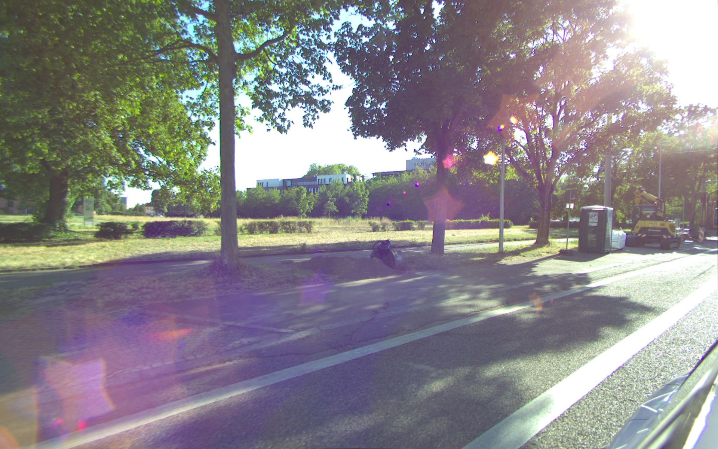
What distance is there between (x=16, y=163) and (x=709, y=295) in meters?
28.2

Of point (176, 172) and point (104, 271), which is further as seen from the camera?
point (176, 172)

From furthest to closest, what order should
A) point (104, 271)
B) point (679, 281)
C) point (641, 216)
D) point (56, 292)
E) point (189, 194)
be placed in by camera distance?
point (641, 216) > point (189, 194) > point (679, 281) > point (104, 271) > point (56, 292)

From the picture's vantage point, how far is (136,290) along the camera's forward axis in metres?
6.85

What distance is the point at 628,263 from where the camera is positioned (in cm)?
1408

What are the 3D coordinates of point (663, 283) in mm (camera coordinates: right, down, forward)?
(7796, 1540, 9342)

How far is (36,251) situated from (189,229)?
7.06m

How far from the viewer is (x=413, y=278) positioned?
9.28 metres

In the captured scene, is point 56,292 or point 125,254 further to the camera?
point 125,254

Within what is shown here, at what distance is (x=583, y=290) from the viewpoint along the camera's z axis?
845 cm

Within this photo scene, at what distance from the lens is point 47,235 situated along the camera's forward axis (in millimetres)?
14359

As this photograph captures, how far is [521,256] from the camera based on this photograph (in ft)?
49.6

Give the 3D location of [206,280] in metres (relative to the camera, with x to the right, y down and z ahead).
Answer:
(-3.02, 1.17, 7.58)

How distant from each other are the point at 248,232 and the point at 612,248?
18.7 meters

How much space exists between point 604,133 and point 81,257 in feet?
74.1

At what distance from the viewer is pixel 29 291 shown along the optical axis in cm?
665

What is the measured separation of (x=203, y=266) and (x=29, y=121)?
7501mm

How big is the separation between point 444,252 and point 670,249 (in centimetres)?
1626

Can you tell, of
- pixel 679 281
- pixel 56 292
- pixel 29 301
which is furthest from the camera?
pixel 679 281

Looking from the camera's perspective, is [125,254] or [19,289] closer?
[19,289]

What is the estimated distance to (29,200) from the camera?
18724 mm

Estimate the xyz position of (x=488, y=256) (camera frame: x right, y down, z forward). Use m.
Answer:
(5.05, 1.30, 13.98)

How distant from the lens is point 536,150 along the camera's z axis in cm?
2022
